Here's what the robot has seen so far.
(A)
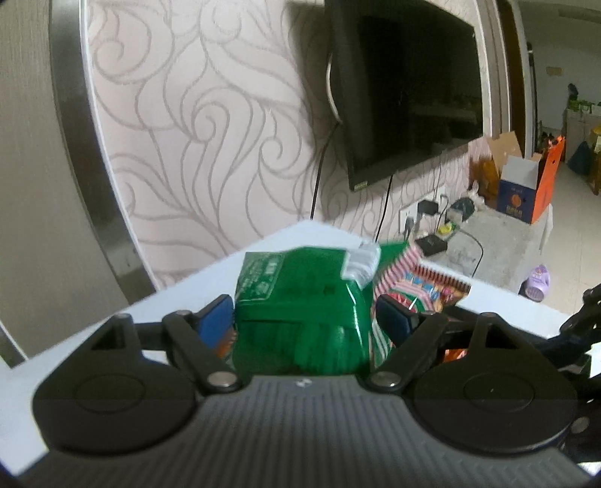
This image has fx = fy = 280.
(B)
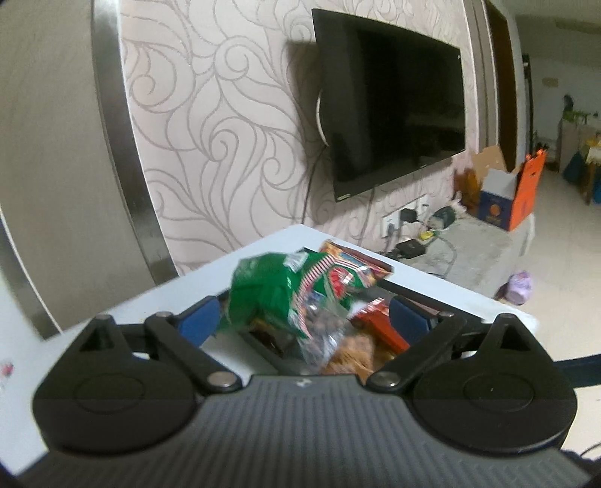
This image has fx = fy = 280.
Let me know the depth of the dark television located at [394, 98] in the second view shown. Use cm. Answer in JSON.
{"value_cm": 78.2}
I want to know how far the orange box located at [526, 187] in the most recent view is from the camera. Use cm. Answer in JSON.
{"value_cm": 105.6}
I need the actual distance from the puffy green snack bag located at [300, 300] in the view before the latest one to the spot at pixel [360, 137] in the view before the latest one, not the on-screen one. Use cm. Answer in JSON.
{"value_cm": 52.4}
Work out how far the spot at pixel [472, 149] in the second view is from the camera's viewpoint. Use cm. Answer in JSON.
{"value_cm": 146.0}
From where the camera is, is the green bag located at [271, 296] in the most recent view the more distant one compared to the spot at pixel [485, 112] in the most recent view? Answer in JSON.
{"value": false}
